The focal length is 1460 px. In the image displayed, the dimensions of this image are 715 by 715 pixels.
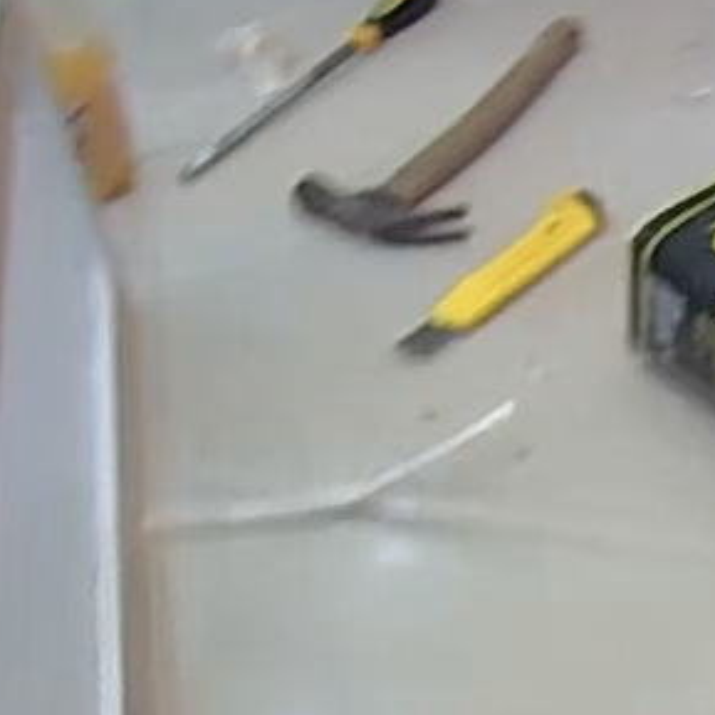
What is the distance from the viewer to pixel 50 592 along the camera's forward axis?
0.642m

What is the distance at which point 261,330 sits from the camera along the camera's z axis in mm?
853

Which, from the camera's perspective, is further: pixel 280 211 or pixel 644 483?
pixel 280 211

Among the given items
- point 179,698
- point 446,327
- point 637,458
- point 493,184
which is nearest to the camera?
point 179,698

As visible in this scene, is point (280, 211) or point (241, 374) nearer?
point (241, 374)

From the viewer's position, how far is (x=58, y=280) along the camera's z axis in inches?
30.07

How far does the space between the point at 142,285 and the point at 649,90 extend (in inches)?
14.96

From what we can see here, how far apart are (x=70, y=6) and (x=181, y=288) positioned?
7.45 inches

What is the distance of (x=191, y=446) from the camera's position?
0.764m

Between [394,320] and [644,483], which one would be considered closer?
[644,483]

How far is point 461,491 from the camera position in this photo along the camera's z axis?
2.360 feet

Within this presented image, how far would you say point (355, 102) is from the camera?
1.067 m

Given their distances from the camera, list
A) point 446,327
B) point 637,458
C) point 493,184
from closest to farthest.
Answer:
point 637,458 → point 446,327 → point 493,184

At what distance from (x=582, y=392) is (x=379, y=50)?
42.9 centimetres

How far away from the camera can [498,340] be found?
2.613ft

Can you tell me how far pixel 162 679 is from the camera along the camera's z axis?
25.54 inches

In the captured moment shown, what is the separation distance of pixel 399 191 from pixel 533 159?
0.310 ft

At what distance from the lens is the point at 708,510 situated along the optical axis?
68.7 centimetres

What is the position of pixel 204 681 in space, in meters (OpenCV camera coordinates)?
(-0.064, 0.136, 0.653)

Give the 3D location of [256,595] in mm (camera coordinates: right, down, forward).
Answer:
(-46, 107, 694)

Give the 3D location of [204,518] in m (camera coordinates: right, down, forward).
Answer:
(-0.073, 0.076, 0.724)

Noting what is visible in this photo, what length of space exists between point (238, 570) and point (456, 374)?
16.2 centimetres

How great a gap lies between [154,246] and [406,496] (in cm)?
27.6
